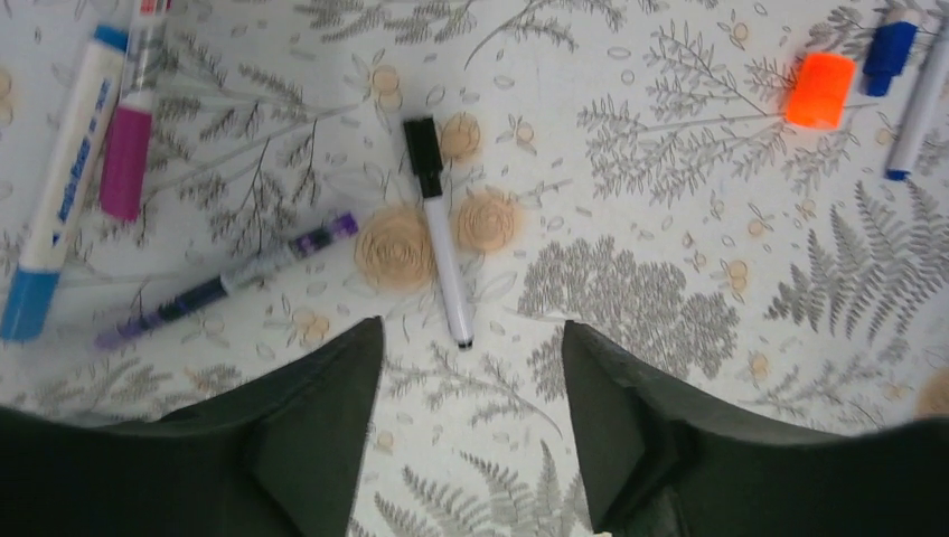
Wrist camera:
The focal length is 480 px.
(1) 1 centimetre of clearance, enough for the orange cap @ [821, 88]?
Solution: No
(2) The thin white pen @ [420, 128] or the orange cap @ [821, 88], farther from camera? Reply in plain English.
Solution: In this photo, of the thin white pen @ [420, 128] and the orange cap @ [821, 88], the more distant one is the orange cap.
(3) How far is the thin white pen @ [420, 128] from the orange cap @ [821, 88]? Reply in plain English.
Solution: The distance of the thin white pen @ [420, 128] from the orange cap @ [821, 88] is about 20 centimetres.
